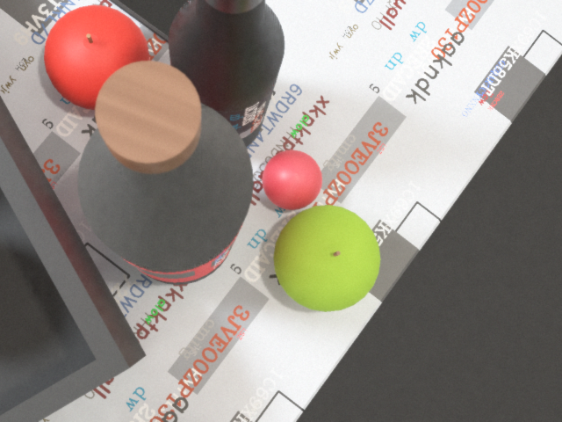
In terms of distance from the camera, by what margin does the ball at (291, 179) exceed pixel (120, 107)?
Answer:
Roughly 27.0 cm.
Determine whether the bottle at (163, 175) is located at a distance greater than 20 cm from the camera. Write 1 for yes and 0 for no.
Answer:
1
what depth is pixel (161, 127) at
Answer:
Approximately 21.8 cm.
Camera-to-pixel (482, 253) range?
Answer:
Roughly 143.8 cm from the viewpoint.
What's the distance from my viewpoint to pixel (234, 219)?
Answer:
Estimated at 32.3 cm.
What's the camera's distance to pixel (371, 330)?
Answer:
139.7 cm.
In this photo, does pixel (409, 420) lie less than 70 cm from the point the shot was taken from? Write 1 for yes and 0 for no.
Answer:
0
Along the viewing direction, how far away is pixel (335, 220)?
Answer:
It's roughly 46.8 cm from the lens.
